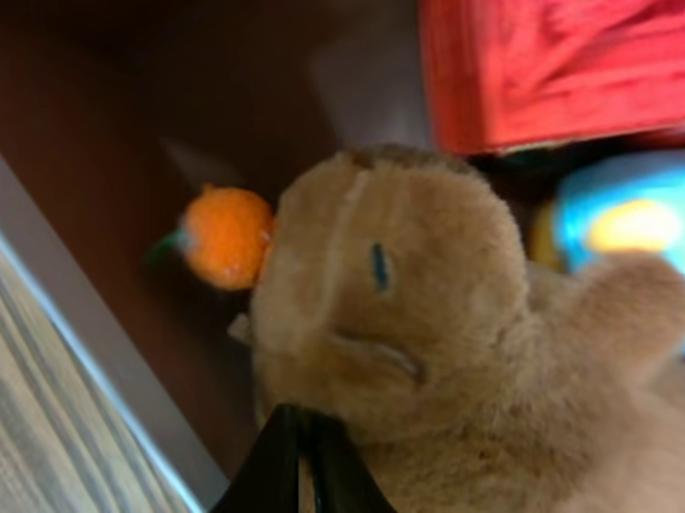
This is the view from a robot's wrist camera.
Could you figure out which of the surface at (298, 341) and the surface at (555, 262) is farther away?
[A] the surface at (555, 262)
[B] the surface at (298, 341)

[A] the surface at (555, 262)

Which is the more faraway one, the surface at (373, 355) or the surface at (604, 203)?
[A] the surface at (604, 203)
[B] the surface at (373, 355)

[A] the surface at (604, 203)

For the log: distance between the surface at (298, 341) and the surface at (560, 468)?
[A] 0.7 in
[B] 2.1 in
[C] 1.2 in
[D] 3.6 in

[B] 2.1 in

From where this photo was taken, how far away is the surface at (123, 476)?
[A] 7.4 in
[B] 15.5 in

[A] 7.4 in

Tell me the distance from the camera to the surface at (371, 288).
[A] 3.4 in
[B] 6.4 in

[A] 3.4 in

